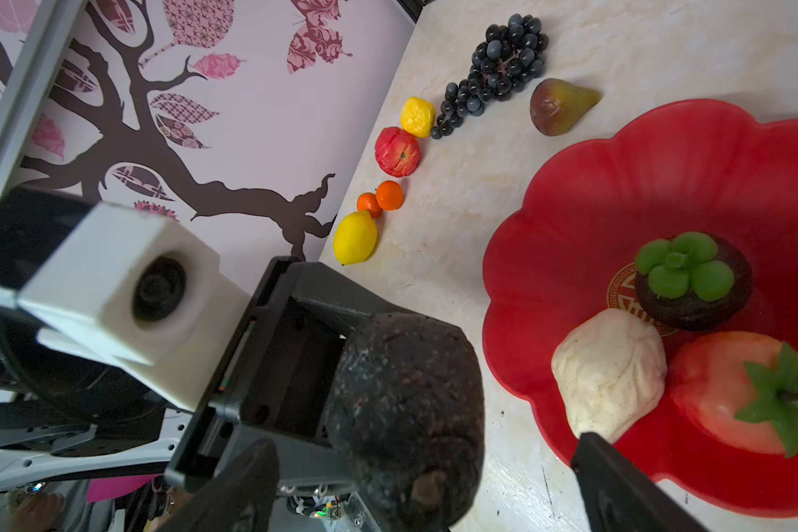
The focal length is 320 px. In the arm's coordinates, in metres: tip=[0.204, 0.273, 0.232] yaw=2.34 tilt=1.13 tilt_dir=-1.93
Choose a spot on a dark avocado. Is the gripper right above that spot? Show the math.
Dark avocado: pixel (407, 394)
Where the gripper would land: (429, 456)
Gap right in the picture ≈ 0.005 m (measured parallel to the ground, though from here the point appears left of the landing spot)
Gap up in the picture ≈ 0.014 m
Picture right, in the arm's axes = (cos(yaw), sin(yaw)) = (cos(2.34), sin(2.34)) = (-0.696, 0.718)
Picture up, in the arm's axes = (-sin(yaw), cos(yaw)) = (-0.718, -0.696)
Move = gap right × picture right + gap up × picture up = 0.005 × (-0.696, 0.718) + 0.014 × (-0.718, -0.696) = (-0.014, -0.006) m
New position = tip + move = (0.204, 0.273) + (-0.014, -0.006) = (0.190, 0.267) m
Length of the move = √((-0.014)² + (-0.006)²) = 0.015 m
Lined up (within 0.02 m)? 0.015 < 0.02, so yes
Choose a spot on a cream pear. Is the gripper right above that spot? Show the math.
Cream pear: pixel (608, 374)
Where the gripper would land: (429, 456)
Gap right in the picture ≈ 0.018 m
Gap up in the picture ≈ 0.044 m
Picture right, in the arm's axes = (cos(yaw), sin(yaw)) = (cos(2.34), sin(2.34)) = (-0.696, 0.718)
Picture up, in the arm's axes = (-sin(yaw), cos(yaw)) = (-0.718, -0.696)
Move = gap right × picture right + gap up × picture up = 0.018 × (-0.696, 0.718) + 0.044 × (-0.718, -0.696) = (-0.044, -0.018) m
New position = tip + move = (0.204, 0.273) + (-0.044, -0.018) = (0.160, 0.255) m
Length of the move = √((-0.044)² + (-0.018)²) = 0.048 m
Lined up (within 0.02 m)? 0.048 ≥ 0.02, so no
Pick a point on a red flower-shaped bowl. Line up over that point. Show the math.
Red flower-shaped bowl: pixel (601, 205)
Where the gripper would land: (429, 456)
Gap right in the picture ≈ 0.034 m
Gap up in the picture ≈ 0.189 m
Picture right, in the arm's axes = (cos(yaw), sin(yaw)) = (cos(2.34), sin(2.34)) = (-0.696, 0.718)
Picture up, in the arm's axes = (-sin(yaw), cos(yaw)) = (-0.718, -0.696)
Move = gap right × picture right + gap up × picture up = 0.034 × (-0.696, 0.718) + 0.189 × (-0.718, -0.696) = (-0.159, -0.107) m
New position = tip + move = (0.204, 0.273) + (-0.159, -0.107) = (0.045, 0.166) m
Length of the move = √((-0.159)² + (-0.107)²) = 0.192 m
Lined up already (within 0.02 m)? 0.192 ≥ 0.02, so no
